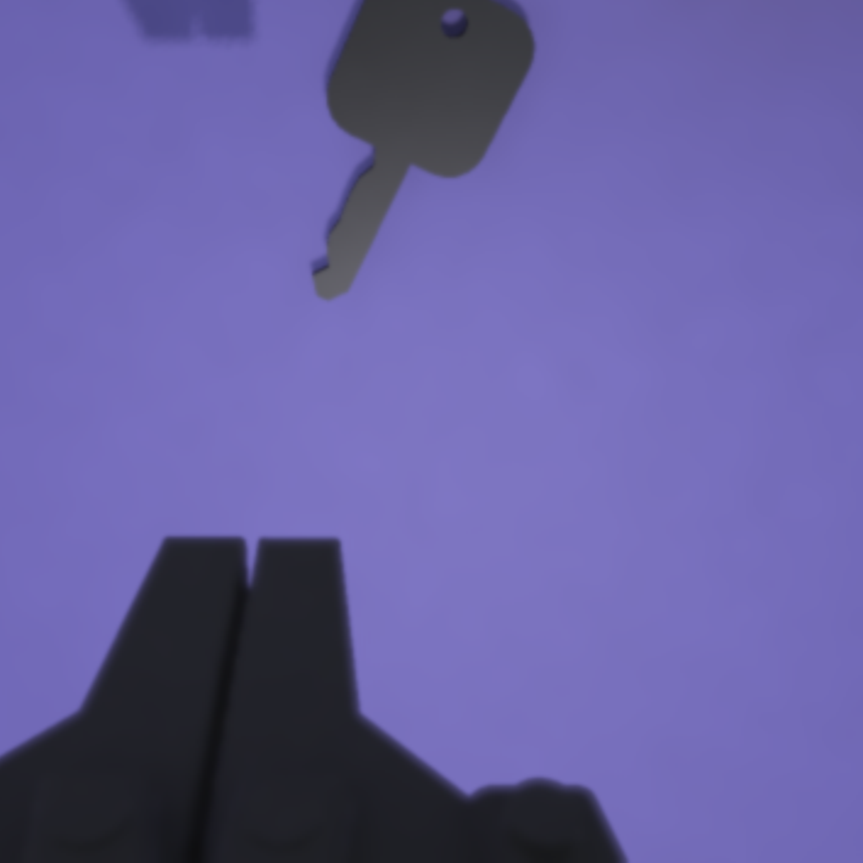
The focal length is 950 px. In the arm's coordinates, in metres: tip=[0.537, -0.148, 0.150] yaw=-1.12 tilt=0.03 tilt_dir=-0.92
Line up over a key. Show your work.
Key: at (418, 96)
Where the gripper would land: (294, 297)
Offset right in the image ≈ 0.020 m
Offset up in the image ≈ 0.034 m
Image right, in the arm's axes = (cos(yaw), sin(yaw)) = (cos(-1.12), sin(-1.12)) = (0.436, -0.900)
Image up, in the arm's axes = (-sin(yaw), cos(yaw)) = (0.900, 0.436)
Move = offset right * image right + offset up * image up = 0.020 * (0.436, -0.900) + 0.034 * (0.900, 0.436) = (0.039, -0.003) m
New position = tip + move = (0.537, -0.148) + (0.039, -0.003) = (0.576, -0.151) m
Length of the move = sqrt(0.039^2 + (-0.003)^2) = 0.039 m
Lined up before the move (within 0.02 m)? 0.039 >= 0.02, so no
